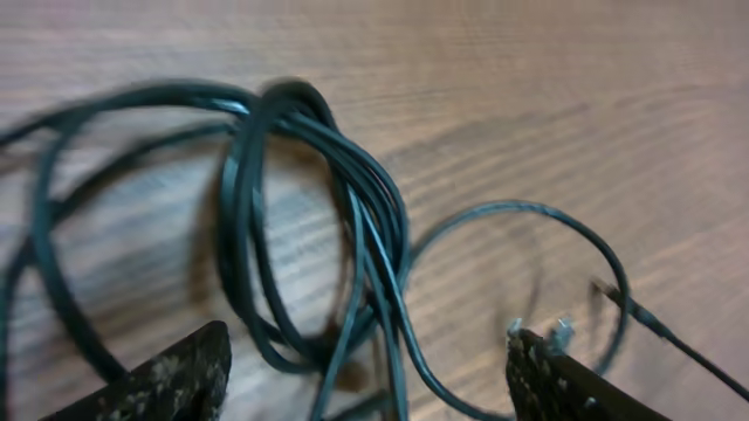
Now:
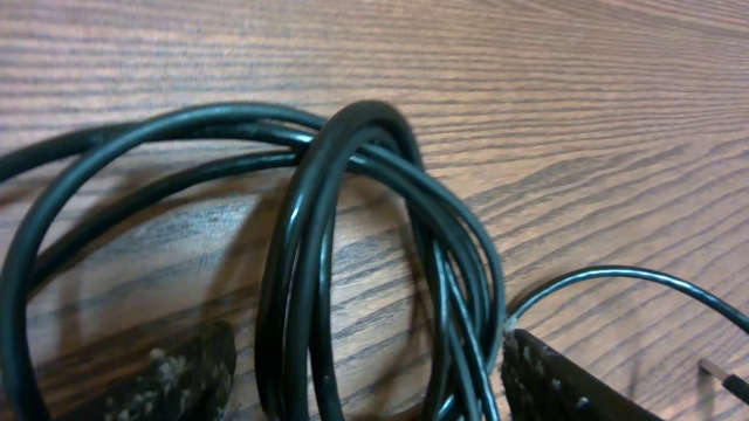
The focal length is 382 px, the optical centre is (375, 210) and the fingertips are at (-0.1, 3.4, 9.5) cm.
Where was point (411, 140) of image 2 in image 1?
[326, 110]
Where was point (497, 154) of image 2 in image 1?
[414, 116]
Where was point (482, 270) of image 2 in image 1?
[391, 208]
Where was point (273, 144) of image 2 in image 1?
[218, 114]
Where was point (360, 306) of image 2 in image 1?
[298, 236]
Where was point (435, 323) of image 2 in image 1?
[354, 248]
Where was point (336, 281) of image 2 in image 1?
[279, 219]
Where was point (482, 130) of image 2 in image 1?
[400, 96]
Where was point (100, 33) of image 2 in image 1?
[74, 35]
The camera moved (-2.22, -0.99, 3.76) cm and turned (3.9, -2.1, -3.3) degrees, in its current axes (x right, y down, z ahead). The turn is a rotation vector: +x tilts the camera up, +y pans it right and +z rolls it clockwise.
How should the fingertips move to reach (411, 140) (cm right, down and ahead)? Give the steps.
In image 1: (326, 110)
Lens distortion: small
Corrected for the turn = (326, 110) rotated by (-3.9, 2.1, 3.3) degrees = (346, 135)
Shift in x = 346 - 411 = -65 px
Pixels from centre = 346 - 375 = -29 px
Depth = (focal length * move right - pixels from centre * move ahead) / shift = (382 * (-2.22) - (-29) * 3.76) / (-65) = (-848.04 - (-109.04)) / (-65) = -739 / (-65) = 11.4 cm
Right of the camera = (x - centre x) * depth / focal length = (411 - 375) * 11.4 / 382 = 1.1 cm
Down from the camera = (y - centre y) * depth / focal length = (140 - 210) * 11.4 / 382 = -2.1 cm
From the fingertips = (right, down, depth) - fingertips = (1.1, -2.1, 11.4) - (-0.1, 3.4, 9.5) = (1.2, -5.5, 1.9) cm
Would closing now pinch that exact spot? no
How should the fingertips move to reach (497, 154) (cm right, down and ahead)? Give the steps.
In image 1: (414, 116)
Lens distortion: small
Corrected for the turn = (414, 116) rotated by (-3.9, 2.1, 3.3) degrees = (432, 146)
Shift in x = 432 - 497 = -65 px
Pixels from centre = 432 - 375 = 57 px
Depth = (focal length * move right - pixels from centre * move ahead) / shift = (382 * (-2.22) - 57 * 3.76) / (-65) = (-848.04 - 214.32) / (-65) = -1062.36 / (-65) = 16.3 cm
Right of the camera = (x - centre x) * depth / focal length = (497 - 375) * 16.3 / 382 = 5.2 cm
Down from the camera = (y - centre y) * depth / focal length = (154 - 210) * 16.3 / 382 = -2.4 cm
From the fingertips = (right, down, depth) - fingertips = (5.2, -2.4, 16.3) - (-0.1, 3.4, 9.5) = (5.3, -5.8, 6.8) cm
Would closing now pinch that exact spot? no
